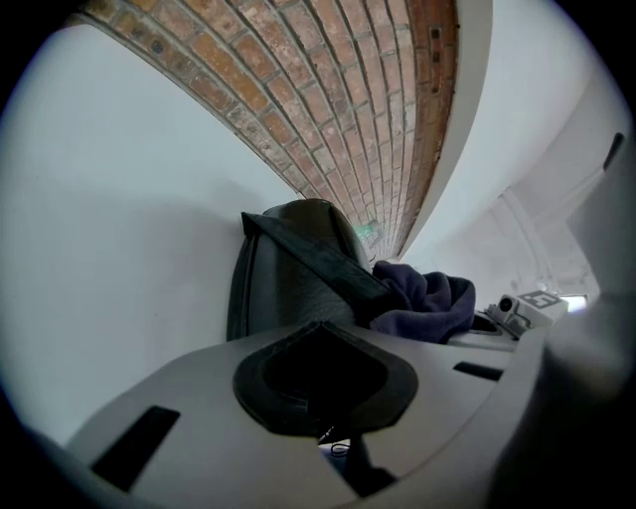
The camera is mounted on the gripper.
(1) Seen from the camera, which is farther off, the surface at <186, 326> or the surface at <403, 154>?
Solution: The surface at <403, 154>
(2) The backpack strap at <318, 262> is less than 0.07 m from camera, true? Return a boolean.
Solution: False
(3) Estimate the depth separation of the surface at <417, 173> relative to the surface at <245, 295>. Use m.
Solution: 0.541 m
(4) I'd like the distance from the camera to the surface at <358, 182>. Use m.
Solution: 0.640 m
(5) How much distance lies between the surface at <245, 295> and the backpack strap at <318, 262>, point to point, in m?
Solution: 0.079 m
